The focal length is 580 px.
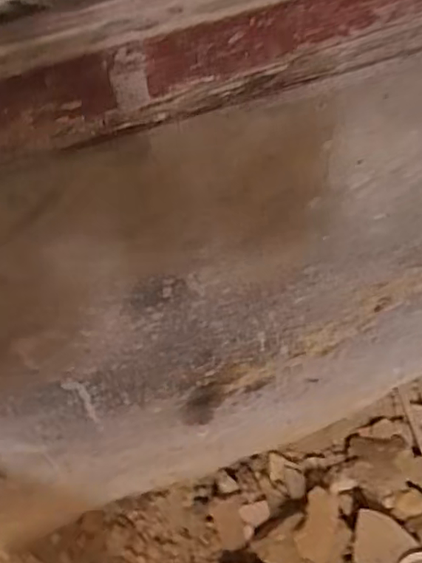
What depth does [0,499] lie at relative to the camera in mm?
483

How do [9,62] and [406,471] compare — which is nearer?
[9,62]

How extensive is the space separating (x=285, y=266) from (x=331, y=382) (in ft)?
0.74

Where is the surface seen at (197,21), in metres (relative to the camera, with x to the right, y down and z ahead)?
(-0.005, -0.094, 0.200)

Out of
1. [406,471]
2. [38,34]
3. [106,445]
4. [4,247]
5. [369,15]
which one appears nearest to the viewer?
[38,34]

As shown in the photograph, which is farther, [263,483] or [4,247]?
[263,483]

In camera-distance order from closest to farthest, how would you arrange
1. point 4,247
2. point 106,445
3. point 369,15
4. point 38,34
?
point 38,34, point 369,15, point 4,247, point 106,445

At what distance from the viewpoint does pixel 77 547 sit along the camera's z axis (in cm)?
58.3

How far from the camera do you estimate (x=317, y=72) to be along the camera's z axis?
9.34 inches

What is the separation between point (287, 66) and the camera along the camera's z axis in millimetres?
228

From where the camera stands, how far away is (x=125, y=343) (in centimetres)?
36.1

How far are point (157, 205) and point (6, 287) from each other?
0.08 meters

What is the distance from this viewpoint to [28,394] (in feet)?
1.21

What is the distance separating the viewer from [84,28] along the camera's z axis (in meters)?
0.19

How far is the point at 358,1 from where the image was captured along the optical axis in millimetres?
214

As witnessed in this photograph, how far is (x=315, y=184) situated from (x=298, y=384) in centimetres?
26.6

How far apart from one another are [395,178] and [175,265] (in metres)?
0.13

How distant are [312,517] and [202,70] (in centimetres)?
49.3

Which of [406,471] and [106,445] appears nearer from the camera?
[106,445]

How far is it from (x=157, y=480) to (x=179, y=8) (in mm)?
491

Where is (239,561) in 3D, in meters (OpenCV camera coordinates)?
(0.026, 0.272, 0.611)

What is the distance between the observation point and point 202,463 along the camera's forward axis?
596mm

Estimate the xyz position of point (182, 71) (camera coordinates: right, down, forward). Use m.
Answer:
(-0.011, -0.080, 0.211)
